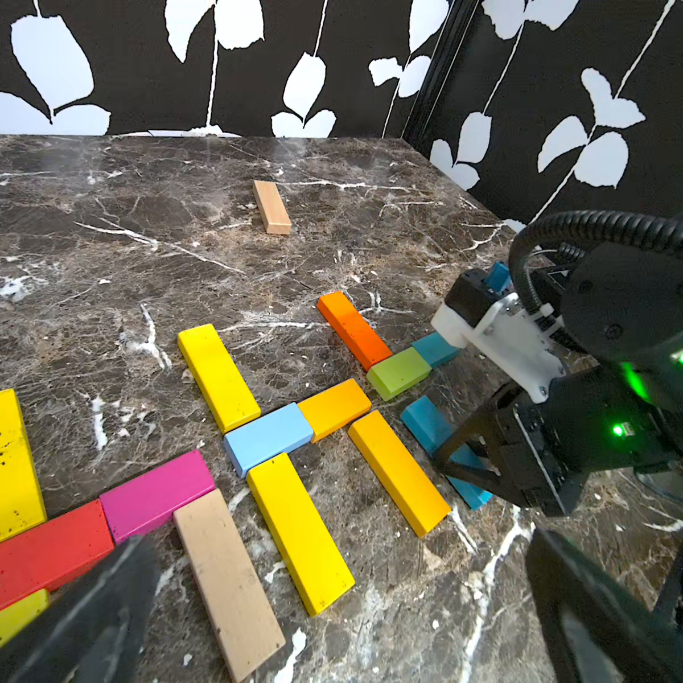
**Question:** To get my fingers lined up with the yellow bar at pixel <6, 508>, which way and how far do I move sideways (cm)?
**Answer:** left: 17.9

**Question:** How far must the end effector travel sideways and vertically to aim directly at the red block at pixel <56, 551> (cm)?
**Answer:** left: 14.8; down: 10.1

**Question:** How far ahead, along the approach direction, is the red block at pixel <56, 551> from the gripper fingers (cm)? Leave out the unit.
**Answer:** 6.9

**Question:** I need the approach-axis distance from the fingertips to the yellow bar at pixel <6, 508>. Measure in cm. Leave out the unit.
**Answer:** 8.3

